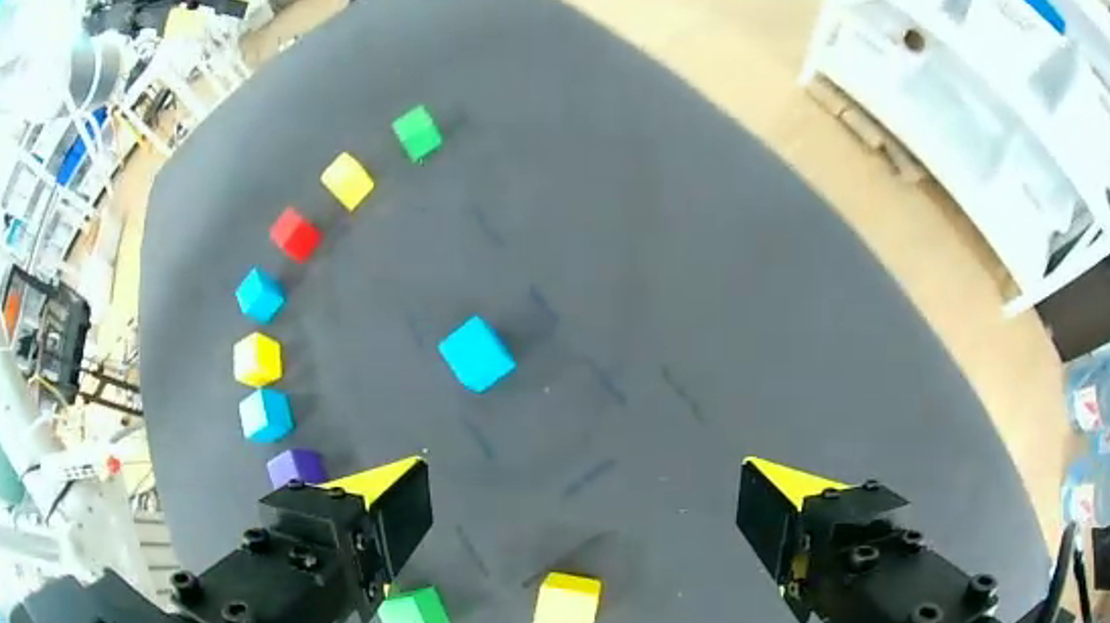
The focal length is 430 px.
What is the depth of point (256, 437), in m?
0.23
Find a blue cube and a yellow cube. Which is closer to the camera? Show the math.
Blue cube: pixel (475, 354), depth ≈ 23.9 cm
Yellow cube: pixel (567, 597), depth ≈ 18.7 cm
Depths: 18.7 < 23.9
Answer: yellow cube
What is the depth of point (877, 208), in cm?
107.1
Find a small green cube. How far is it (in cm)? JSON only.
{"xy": [412, 617], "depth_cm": 18.4}
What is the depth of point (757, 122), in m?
1.20
